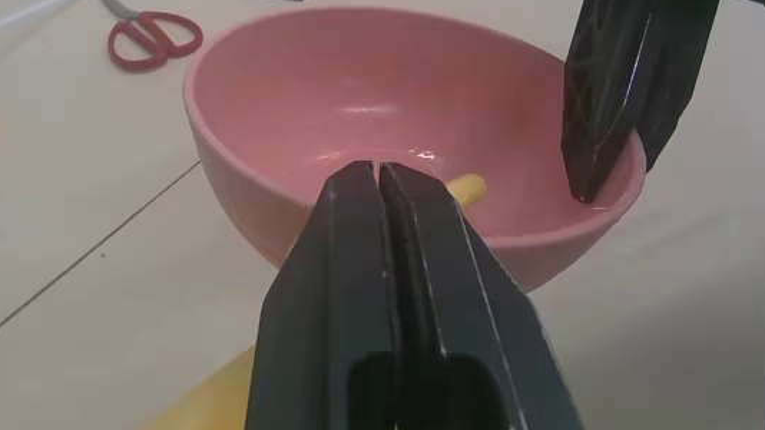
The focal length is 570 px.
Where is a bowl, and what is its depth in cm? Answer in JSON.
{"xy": [383, 95], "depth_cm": 22.2}
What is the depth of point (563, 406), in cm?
5.5
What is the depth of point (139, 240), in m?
0.351
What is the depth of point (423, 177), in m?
0.084
